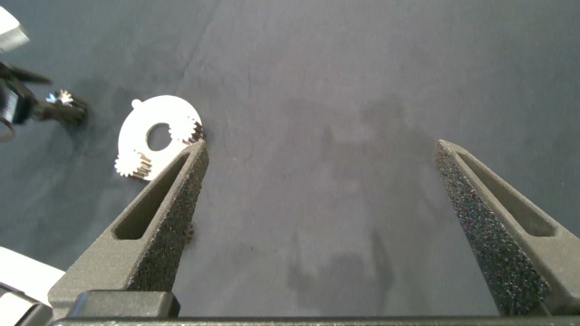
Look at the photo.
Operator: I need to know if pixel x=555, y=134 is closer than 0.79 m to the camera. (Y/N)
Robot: Y
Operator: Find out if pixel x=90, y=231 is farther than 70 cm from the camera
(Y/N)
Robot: N
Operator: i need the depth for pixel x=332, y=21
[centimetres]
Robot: Looks like 47 cm.
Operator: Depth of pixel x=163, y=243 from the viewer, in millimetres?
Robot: Maybe 83 mm.
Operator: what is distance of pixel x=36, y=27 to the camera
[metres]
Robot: Roughly 0.57 m.
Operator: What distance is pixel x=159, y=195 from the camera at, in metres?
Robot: Somewhere near 0.10 m.
